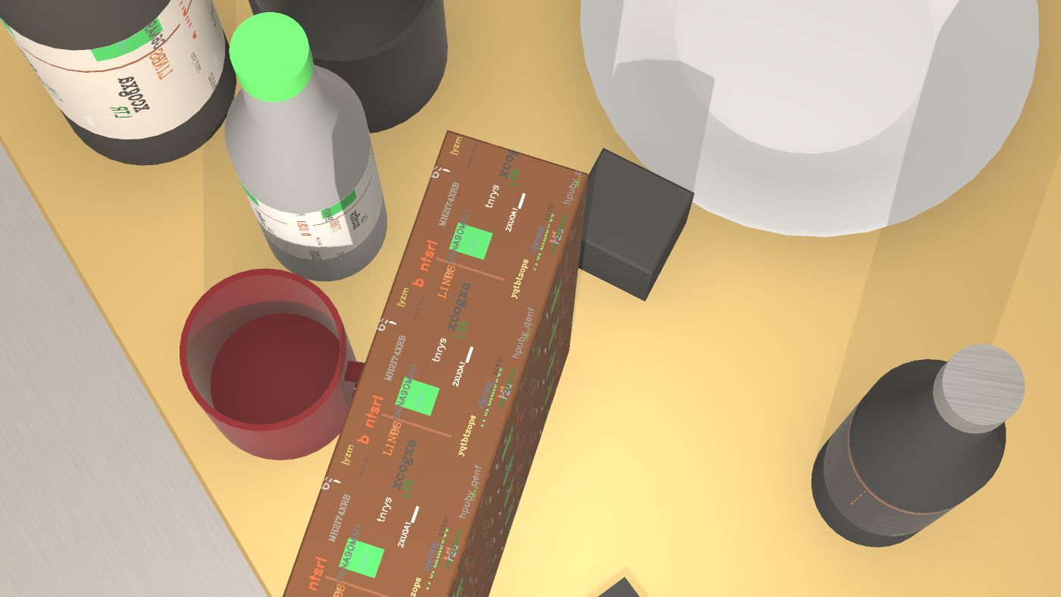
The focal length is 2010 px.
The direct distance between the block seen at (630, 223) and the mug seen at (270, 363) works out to 7.3 inches.
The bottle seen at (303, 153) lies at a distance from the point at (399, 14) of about 8.1 inches.
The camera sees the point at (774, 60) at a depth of 39.3 inches.
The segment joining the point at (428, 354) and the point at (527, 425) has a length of 5.5 inches.
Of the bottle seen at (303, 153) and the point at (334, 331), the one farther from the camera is the point at (334, 331).
